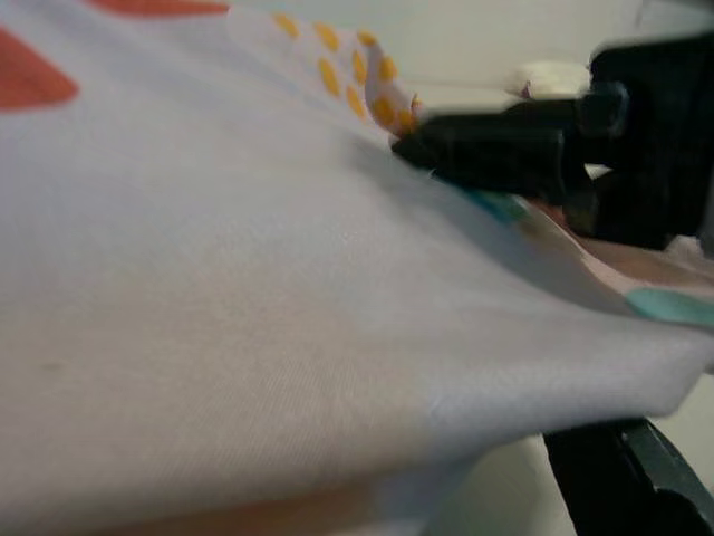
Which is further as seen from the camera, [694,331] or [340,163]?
[340,163]

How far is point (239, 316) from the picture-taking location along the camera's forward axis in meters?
0.069

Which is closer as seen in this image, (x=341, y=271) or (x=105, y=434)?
(x=105, y=434)

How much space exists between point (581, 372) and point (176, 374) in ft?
0.190

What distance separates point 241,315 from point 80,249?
1.24 inches

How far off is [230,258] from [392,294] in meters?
0.028

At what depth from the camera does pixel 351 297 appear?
0.248 feet

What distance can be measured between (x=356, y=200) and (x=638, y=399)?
64 mm

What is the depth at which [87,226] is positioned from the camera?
0.260 ft

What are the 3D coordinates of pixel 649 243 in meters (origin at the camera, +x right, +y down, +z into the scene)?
(0.084, -0.007, 0.130)

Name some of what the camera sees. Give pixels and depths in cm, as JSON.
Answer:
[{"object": "pillow cloth", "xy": [280, 314], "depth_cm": 7.0}]

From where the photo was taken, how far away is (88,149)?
0.301ft

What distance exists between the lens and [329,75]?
0.679 feet

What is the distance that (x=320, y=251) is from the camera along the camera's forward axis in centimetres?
8.1

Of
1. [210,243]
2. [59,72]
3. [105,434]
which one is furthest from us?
[59,72]

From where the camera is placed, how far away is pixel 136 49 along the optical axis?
12.9 cm

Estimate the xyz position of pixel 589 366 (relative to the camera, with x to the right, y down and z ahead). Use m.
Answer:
(0.034, 0.015, 0.067)

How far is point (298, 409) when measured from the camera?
0.192 feet
